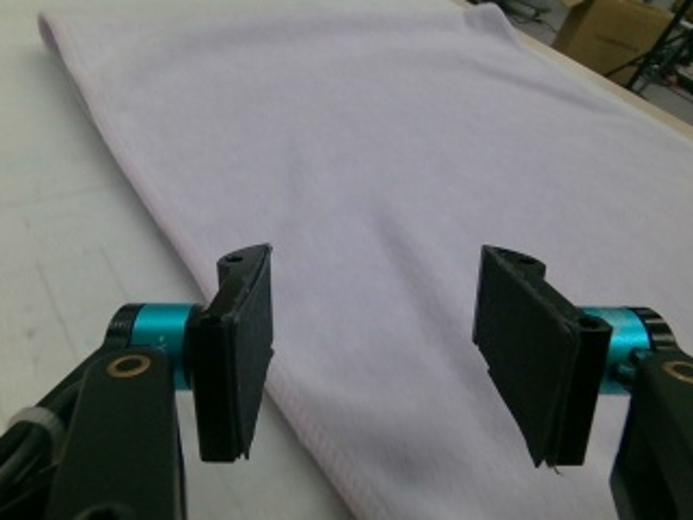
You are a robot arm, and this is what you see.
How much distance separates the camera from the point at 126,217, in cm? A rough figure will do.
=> 17 cm.
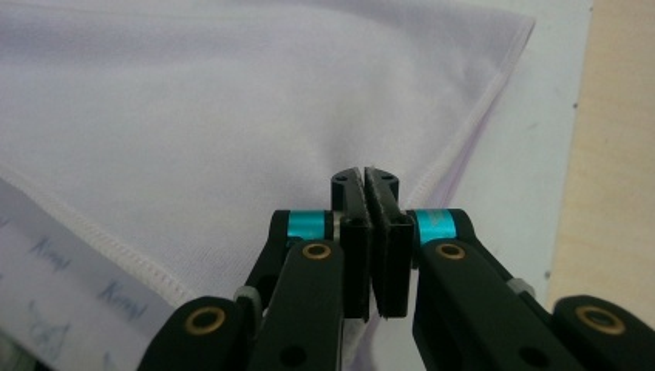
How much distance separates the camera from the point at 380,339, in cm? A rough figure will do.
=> 14 cm.
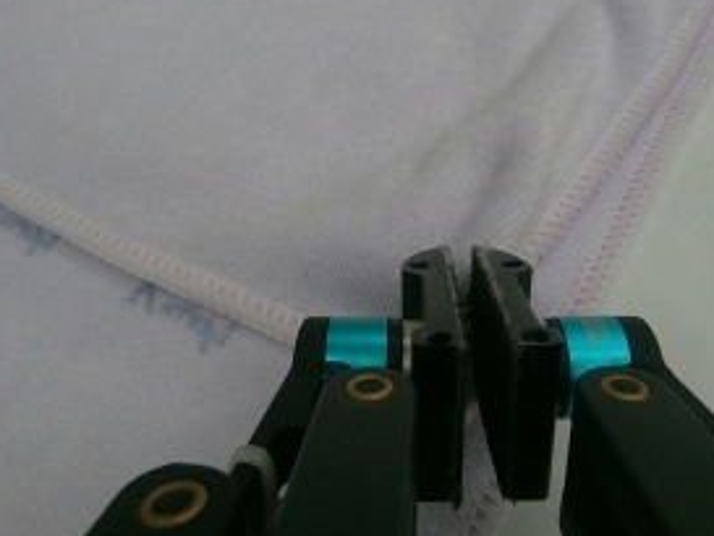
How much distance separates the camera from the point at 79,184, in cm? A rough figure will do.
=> 15 cm.
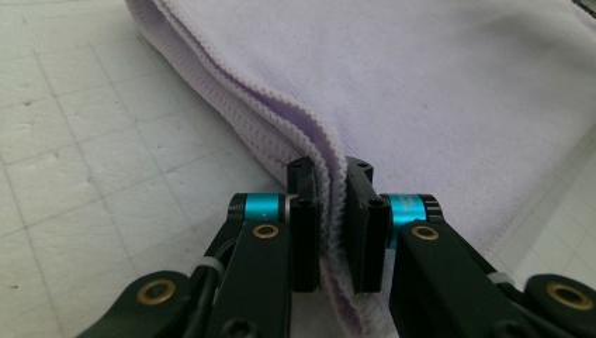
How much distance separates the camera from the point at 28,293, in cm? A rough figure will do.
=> 8 cm.
